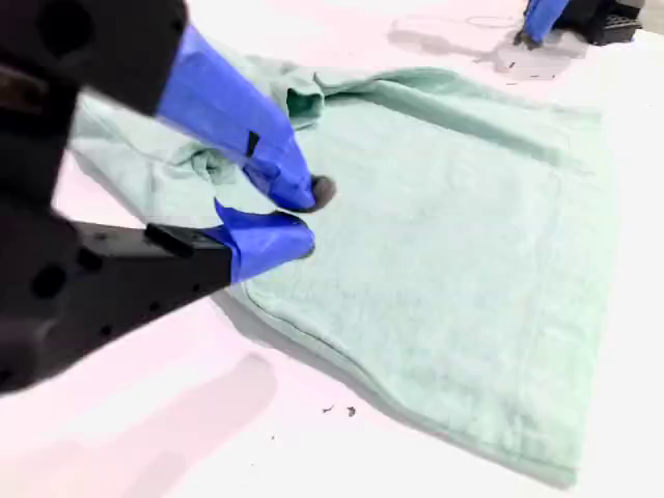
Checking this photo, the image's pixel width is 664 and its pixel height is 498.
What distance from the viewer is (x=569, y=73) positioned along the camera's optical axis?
0.330 m

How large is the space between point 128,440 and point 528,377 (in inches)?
4.53

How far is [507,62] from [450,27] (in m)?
0.078

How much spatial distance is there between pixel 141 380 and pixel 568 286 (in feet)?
0.489

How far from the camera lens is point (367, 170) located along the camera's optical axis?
219 millimetres

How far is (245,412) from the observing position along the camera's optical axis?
12.8 cm

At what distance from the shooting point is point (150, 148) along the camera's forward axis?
0.203 metres

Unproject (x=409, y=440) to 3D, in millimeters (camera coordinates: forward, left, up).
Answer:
(125, -15, -61)

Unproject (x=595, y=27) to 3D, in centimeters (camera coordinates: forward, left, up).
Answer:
(37.5, -19.6, 19.1)

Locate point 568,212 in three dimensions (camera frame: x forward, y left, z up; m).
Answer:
(0.203, -0.096, 0.014)

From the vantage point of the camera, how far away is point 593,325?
0.157 meters

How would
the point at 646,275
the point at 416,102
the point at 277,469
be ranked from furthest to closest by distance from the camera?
the point at 416,102 → the point at 646,275 → the point at 277,469

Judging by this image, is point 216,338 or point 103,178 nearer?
point 216,338

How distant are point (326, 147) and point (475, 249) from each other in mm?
98

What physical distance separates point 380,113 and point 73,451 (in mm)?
220

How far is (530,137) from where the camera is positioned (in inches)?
9.56

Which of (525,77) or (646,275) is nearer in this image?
(646,275)

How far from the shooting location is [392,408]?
0.433 ft

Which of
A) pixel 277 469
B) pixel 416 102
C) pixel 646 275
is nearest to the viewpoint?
pixel 277 469

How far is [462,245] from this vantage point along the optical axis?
0.602 feet

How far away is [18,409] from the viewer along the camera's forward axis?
0.125 meters

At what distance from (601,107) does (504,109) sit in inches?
2.69
